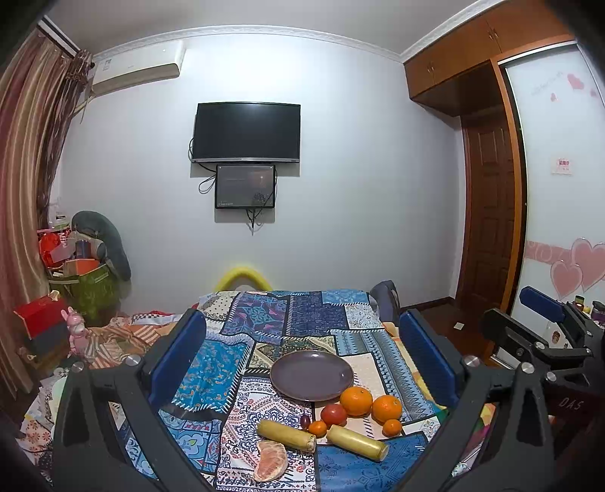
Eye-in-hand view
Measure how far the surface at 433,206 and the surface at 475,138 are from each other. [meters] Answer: I get 0.865 meters.
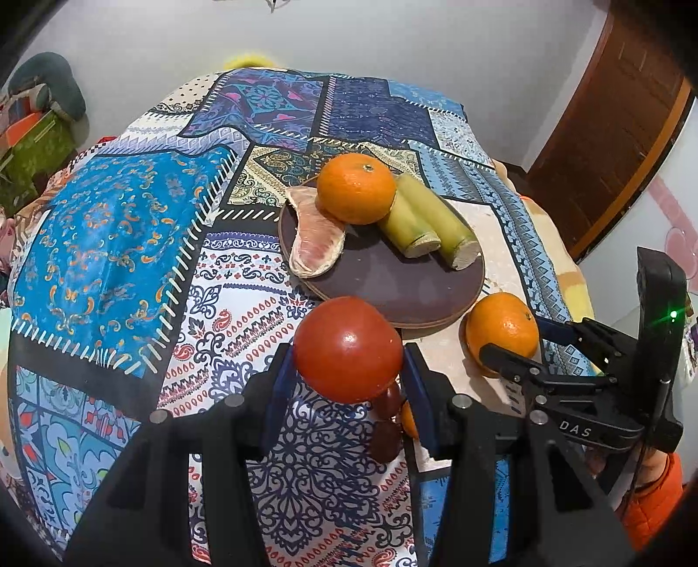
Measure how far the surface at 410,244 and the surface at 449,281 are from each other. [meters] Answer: I get 0.052 meters.
